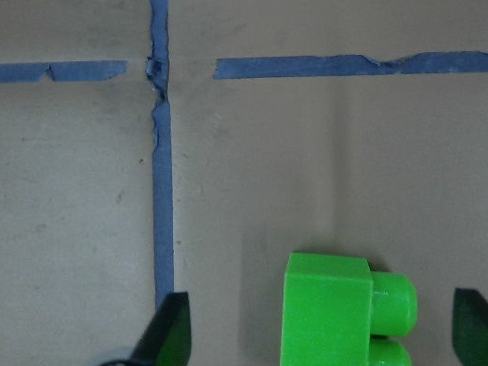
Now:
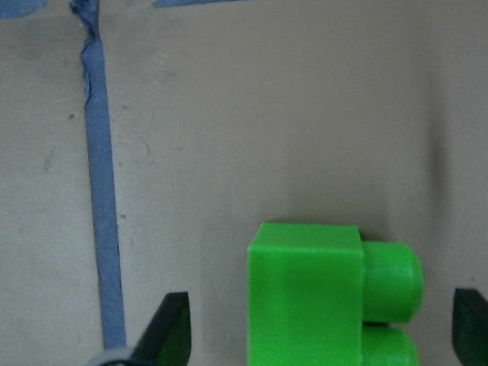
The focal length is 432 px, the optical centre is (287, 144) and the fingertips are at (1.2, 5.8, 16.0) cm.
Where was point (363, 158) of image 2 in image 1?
[373, 205]
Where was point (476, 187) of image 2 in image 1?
[460, 231]
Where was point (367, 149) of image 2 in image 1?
[376, 197]
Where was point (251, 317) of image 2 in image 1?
[284, 328]
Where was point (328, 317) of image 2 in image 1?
[344, 330]
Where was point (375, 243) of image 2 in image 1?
[382, 274]
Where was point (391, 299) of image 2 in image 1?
[393, 318]
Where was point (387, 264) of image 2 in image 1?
[390, 290]
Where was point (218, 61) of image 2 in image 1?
[262, 123]
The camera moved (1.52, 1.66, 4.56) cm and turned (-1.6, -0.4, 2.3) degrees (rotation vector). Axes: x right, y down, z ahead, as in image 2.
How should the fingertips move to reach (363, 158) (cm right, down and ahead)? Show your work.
Match in image 1: (373, 205)
Lens distortion: small
Corrected for the turn = (373, 205) rotated by (1.6, 0.4, -2.3) degrees = (378, 189)
Shift in y = 189 − 158 = 31 px
Pixels from centre = 189 − 144 = 45 px
Depth = (focal length × move down − pixels from centre × move ahead) / shift = (432 × 1.66 − 45 × 4.56) / 31 = (717.12 − 205.2) / 31 = 511.92 / 31 = 16.5 cm
Right of the camera = (x − centre x) × depth / focal length = (363 − 287) × 16.5 / 432 = 2.9 cm
Down from the camera = (y − centre y) × depth / focal length = (158 − 144) × 16.5 / 432 = 0.5 cm
From the fingertips = (right, down, depth) − fingertips = (2.9, 0.5, 16.5) − (1.2, 5.8, 16.0) = (1.7, -5.3, 0.5) cm
Is that point where the fingertips would close? no
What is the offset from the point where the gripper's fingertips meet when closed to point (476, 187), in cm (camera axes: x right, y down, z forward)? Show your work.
Match in image 1: (460, 231)
Lens distortion: small
Corrected for the turn = (460, 231) rotated by (1.6, 0.4, -2.3) degrees = (466, 212)
Shift in y = 212 − 187 = 25 px
Pixels from centre = 212 − 144 = 68 px
Depth = (focal length × move down − pixels from centre × move ahead) / shift = (432 × 1.66 − 68 × 4.56) / 25 = (717.12 − 310.08) / 25 = 407.04 / 25 = 16.3 cm
Right of the camera = (x − centre x) × depth / focal length = (476 − 287) × 16.3 / 432 = 7.1 cm
Down from the camera = (y − centre y) × depth / focal length = (187 − 144) × 16.3 / 432 = 1.6 cm
From the fingertips = (right, down, depth) − fingertips = (7.1, 1.6, 16.3) − (1.2, 5.8, 16.0) = (5.9, -4.2, 0.3) cm
Is that point where the fingertips would close? no
